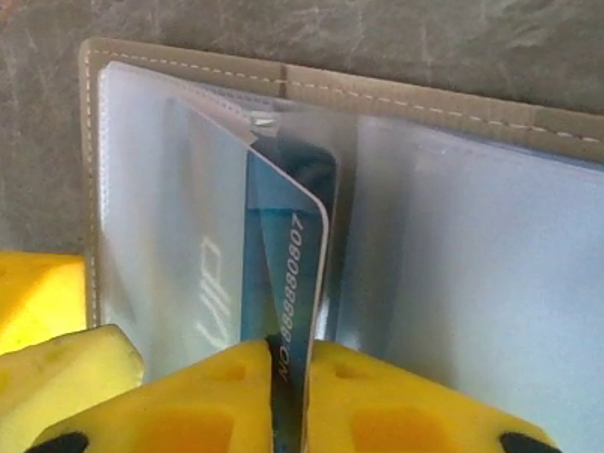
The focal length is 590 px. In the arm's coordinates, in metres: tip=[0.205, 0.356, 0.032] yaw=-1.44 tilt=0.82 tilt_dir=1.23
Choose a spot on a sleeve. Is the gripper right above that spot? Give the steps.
Sleeve: at (167, 215)
Going straight down, the gripper lands at: (343, 345)
Offset right in the image ≈ -0.042 m
Offset up in the image ≈ 0.018 m
Image right, in the arm's axes = (cos(yaw), sin(yaw)) = (cos(-1.44), sin(-1.44)) = (0.130, -0.991)
Image up, in the arm's axes = (-sin(yaw), cos(yaw)) = (0.991, 0.130)
Move = offset right × image right + offset up × image up = -0.042 × (0.130, -0.991) + 0.018 × (0.991, 0.130) = (0.012, 0.044) m
Target = tip + move = (0.205, 0.356) + (0.012, 0.044) = (0.217, 0.400) m
Distance to move = √(0.012² + 0.044²) = 0.046 m
Lined up (within 0.02 m)? 0.046 ≥ 0.02, so no
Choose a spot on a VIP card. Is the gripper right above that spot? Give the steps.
VIP card: at (287, 230)
Going straight down, the gripper lands at: (343, 345)
Offset right in the image ≈ 0.001 m
Offset up in the image ≈ 0.024 m
Image right, in the arm's axes = (cos(yaw), sin(yaw)) = (cos(-1.44), sin(-1.44)) = (0.130, -0.991)
Image up, in the arm's axes = (-sin(yaw), cos(yaw)) = (0.991, 0.130)
Move = offset right × image right + offset up × image up = 0.001 × (0.130, -0.991) + 0.024 × (0.991, 0.130) = (0.024, 0.002) m
Target = tip + move = (0.205, 0.356) + (0.024, 0.002) = (0.229, 0.358) m
Distance to move = √(0.024² + 0.002²) = 0.024 m
Lined up (within 0.02 m)? 0.024 ≥ 0.02, so no
